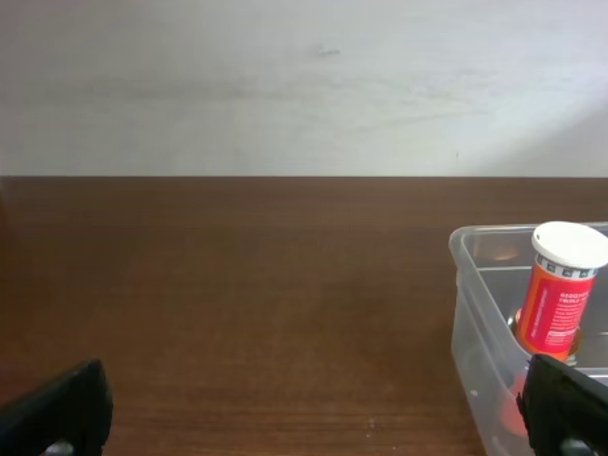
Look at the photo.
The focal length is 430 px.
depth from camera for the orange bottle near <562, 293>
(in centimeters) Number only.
19.8
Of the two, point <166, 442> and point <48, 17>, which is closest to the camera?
point <166, 442>
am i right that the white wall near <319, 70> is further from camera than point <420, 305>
Yes.
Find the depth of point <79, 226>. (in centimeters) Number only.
53.9
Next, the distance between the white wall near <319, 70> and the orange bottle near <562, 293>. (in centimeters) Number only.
44.8
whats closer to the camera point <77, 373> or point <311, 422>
point <77, 373>
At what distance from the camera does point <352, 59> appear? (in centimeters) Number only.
55.1
